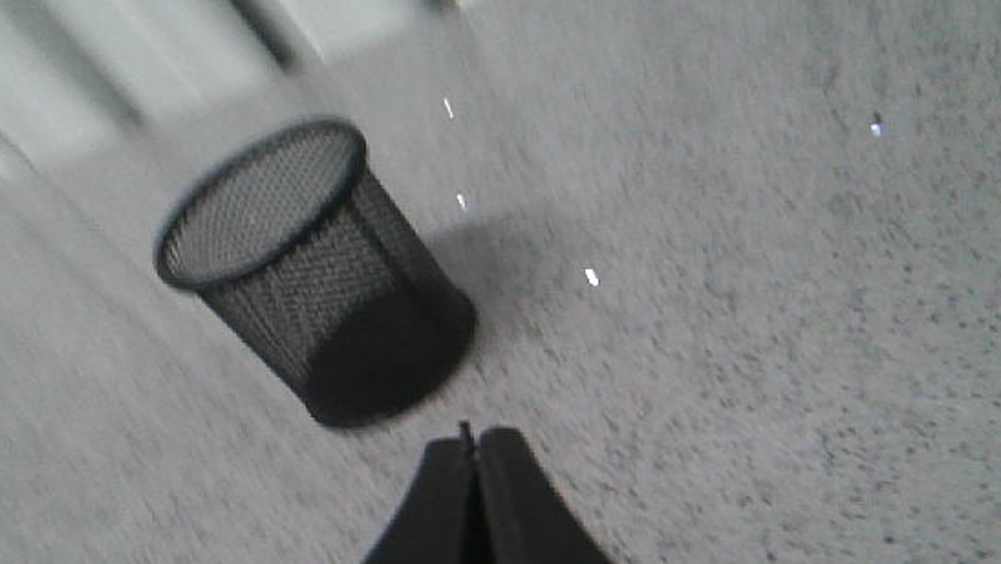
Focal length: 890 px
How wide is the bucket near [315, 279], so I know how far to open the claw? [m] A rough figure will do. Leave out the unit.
0.07

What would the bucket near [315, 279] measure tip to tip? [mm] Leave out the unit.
122

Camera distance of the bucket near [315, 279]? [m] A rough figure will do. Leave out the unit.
0.31

